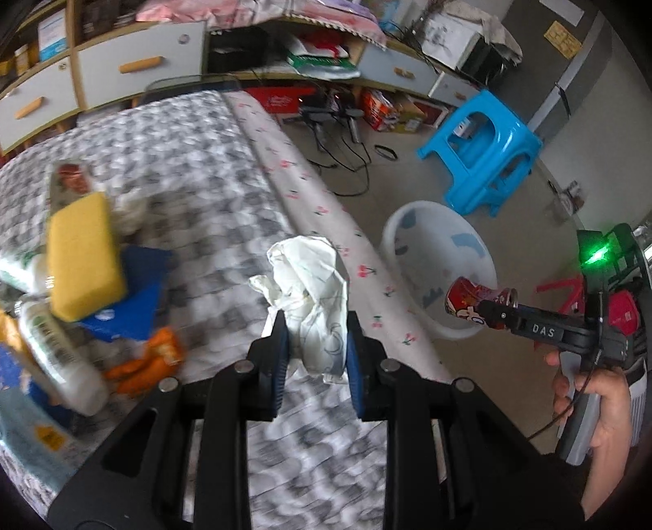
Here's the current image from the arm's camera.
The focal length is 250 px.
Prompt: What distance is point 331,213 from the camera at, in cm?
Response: About 25.0 centimeters.

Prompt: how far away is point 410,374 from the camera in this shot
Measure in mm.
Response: About 68 millimeters.

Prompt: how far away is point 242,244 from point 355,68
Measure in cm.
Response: About 85.5 centimeters.

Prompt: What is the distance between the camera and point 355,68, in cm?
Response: About 70.4 centimeters.

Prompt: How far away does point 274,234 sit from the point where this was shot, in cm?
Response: About 21.6 centimeters.

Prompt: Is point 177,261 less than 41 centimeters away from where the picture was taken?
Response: Yes.

